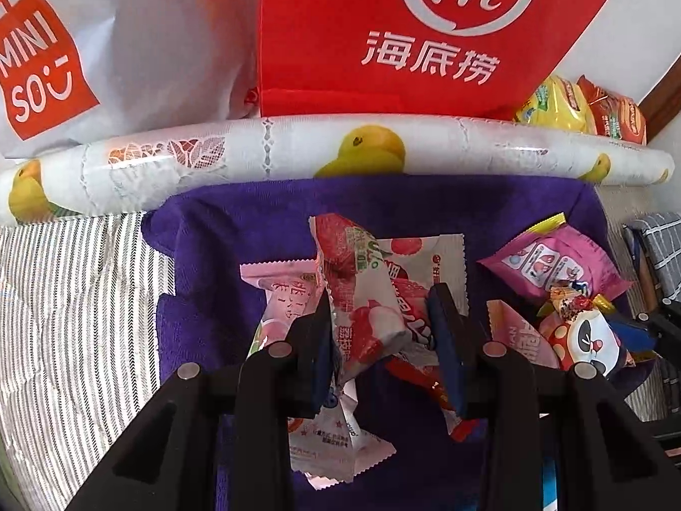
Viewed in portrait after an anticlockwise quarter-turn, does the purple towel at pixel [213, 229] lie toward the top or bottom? Bottom.
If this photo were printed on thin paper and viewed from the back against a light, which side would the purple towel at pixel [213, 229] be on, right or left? Right.
